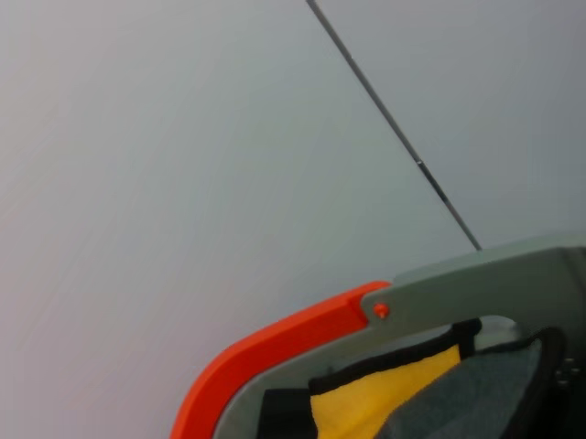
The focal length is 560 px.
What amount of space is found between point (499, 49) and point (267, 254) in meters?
0.211

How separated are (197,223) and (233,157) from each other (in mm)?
45

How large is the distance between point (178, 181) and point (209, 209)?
0.080 feet

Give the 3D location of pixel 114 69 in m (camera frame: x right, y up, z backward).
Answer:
(-0.094, 0.084, -0.307)

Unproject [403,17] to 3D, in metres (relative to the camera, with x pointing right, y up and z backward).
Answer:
(0.074, 0.130, -0.358)

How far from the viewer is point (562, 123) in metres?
0.402

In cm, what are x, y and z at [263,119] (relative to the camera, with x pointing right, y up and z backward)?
(-1.4, 6.2, -33.6)

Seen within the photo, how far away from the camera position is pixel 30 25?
11.63 inches

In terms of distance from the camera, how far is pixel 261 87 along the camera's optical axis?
334mm

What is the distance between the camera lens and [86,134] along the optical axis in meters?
0.305

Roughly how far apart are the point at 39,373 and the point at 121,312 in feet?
0.170

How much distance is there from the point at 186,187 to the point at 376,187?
0.124m

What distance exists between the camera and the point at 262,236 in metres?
0.340

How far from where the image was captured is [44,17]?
29.7cm

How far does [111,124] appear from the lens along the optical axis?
1.011 feet

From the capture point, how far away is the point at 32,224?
0.981 feet

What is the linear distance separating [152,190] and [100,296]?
6.6 centimetres

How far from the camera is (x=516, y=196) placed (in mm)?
396

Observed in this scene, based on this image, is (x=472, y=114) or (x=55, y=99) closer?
(x=55, y=99)
